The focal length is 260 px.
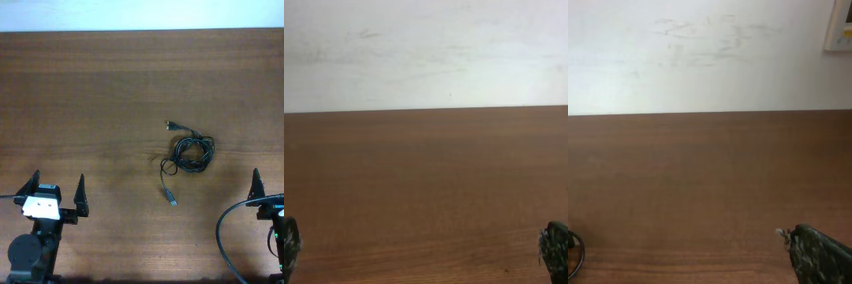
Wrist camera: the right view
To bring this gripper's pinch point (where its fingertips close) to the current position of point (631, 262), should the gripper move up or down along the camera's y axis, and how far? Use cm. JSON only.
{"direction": "down", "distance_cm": 9.6}

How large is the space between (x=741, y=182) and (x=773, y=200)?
2.12 inches

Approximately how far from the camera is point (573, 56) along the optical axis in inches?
20.66

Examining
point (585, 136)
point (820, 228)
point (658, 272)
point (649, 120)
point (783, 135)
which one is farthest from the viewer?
point (649, 120)

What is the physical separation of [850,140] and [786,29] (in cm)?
26.0

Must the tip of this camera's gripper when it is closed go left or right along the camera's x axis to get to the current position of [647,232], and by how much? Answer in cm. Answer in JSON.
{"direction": "left", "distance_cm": 6.2}

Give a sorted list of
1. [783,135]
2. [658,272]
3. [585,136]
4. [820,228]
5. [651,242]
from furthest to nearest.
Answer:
[783,135], [585,136], [820,228], [651,242], [658,272]

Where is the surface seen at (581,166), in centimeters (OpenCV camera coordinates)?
(-22.2, 4.2, 41.3)

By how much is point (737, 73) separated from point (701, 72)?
83 millimetres

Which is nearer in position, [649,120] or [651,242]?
[651,242]

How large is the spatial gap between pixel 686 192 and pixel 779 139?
0.243 m

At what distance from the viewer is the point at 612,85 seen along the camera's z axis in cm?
57.0

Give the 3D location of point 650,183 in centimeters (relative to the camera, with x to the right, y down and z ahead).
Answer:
(-9.2, 6.4, 38.5)

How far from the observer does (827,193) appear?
0.392m

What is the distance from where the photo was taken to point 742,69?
23.48 inches

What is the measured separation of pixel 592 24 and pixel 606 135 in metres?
0.234

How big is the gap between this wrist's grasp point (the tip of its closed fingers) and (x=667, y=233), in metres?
0.228

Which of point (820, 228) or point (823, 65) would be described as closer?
point (820, 228)

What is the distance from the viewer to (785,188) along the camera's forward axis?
0.396 m

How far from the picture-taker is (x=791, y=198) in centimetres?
37.8

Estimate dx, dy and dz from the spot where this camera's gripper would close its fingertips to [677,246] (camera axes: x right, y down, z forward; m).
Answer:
(-0.023, 0.085, 0.196)

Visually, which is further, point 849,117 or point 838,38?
point 849,117

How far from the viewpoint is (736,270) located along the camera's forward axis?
0.272 m

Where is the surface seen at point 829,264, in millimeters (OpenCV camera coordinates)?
(34, 35, 79)

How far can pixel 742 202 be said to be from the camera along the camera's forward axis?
1.193 feet

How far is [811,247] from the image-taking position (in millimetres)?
87

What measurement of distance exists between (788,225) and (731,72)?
374 millimetres
